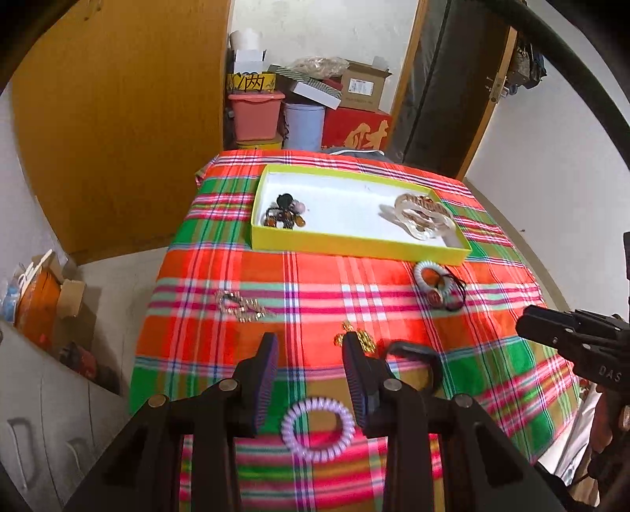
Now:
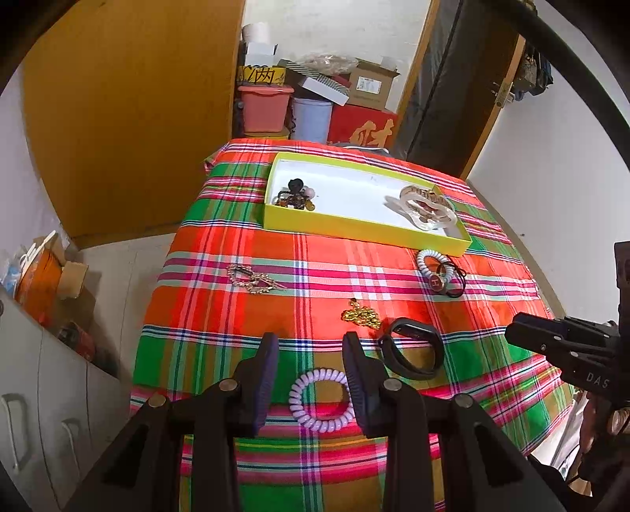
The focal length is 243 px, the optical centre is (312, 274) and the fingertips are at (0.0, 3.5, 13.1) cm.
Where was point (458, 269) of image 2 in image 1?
[458, 280]
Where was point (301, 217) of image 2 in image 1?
[290, 236]
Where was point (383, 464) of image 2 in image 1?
[379, 488]
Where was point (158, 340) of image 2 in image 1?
[150, 372]
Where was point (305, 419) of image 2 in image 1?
[298, 448]
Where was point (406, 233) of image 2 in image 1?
[401, 246]
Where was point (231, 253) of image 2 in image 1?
[219, 277]
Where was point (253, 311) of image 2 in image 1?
[243, 340]
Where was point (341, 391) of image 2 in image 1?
[335, 420]
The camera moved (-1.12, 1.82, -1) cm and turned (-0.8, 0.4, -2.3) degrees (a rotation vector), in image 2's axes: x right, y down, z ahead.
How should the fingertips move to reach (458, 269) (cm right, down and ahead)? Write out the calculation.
Match in image 1: (458, 280)
Lens distortion: too large to triangulate
Estimated depth ≈ 27.5 cm
Right of the camera ≈ 19.1 cm
Down from the camera ≈ -0.6 cm
Offset = (right, down, depth) - fingertips = (19.1, -0.6, 27.5) - (0.0, 3.5, 13.1) = (19.1, -4.1, 14.4) cm
Between the fingers? no
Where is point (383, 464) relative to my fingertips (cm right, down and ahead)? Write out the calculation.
Match in image 1: (379, 488)
Lens distortion: too large to triangulate
Estimated depth ≈ 13.7 cm
Right of the camera ≈ 5.4 cm
Down from the camera ≈ 14.5 cm
Offset = (right, down, depth) - fingertips = (5.4, 14.5, 13.7) - (0.0, 3.5, 13.1) = (5.4, 11.0, 0.6) cm
Between the fingers? no
